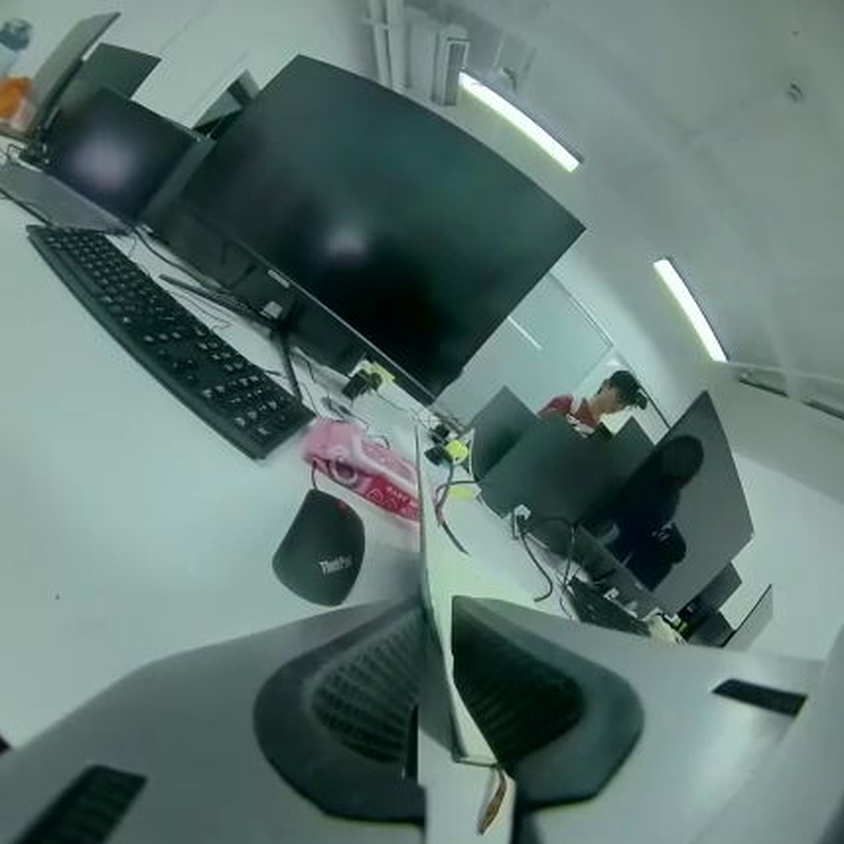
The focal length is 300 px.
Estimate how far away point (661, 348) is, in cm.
327.4
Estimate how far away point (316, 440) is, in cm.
30.5
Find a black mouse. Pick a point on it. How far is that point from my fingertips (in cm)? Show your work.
Where the fingertips would meet: at (458, 587), depth ≈ 11.0 cm
Black mouse: at (326, 549), depth ≈ 17.7 cm
Forward = object depth - fingertip depth = 17.7 - 11.0 = 6.7 cm
Right of the fingertips ≈ -7.8 cm
Down from the fingertips ≈ 0.9 cm
Straight-line distance = sqrt(forward^2 + right^2 + down^2) = sqrt(6.7^2 + (-7.8)^2 + 0.9^2) = 10.3 cm
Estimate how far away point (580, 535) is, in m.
0.54
